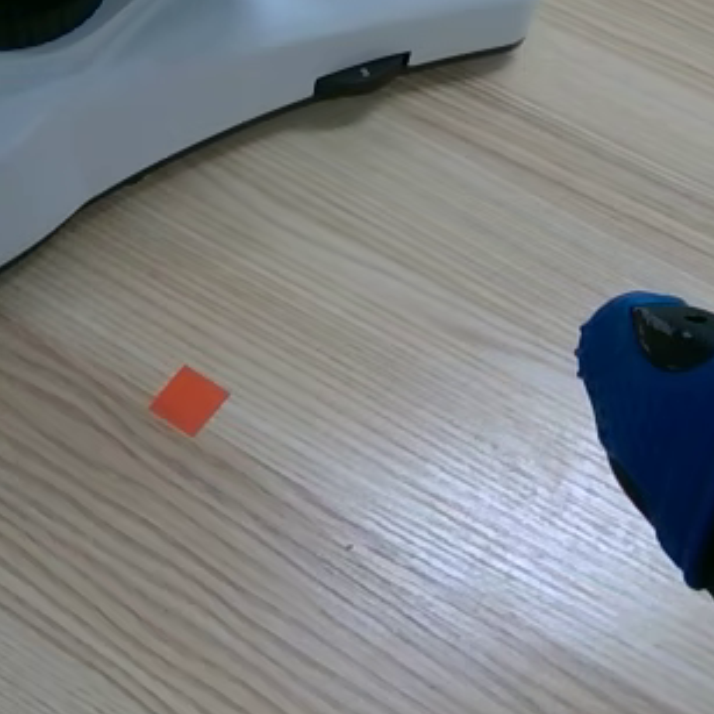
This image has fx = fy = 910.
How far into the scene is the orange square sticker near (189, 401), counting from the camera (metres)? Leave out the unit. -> 0.304
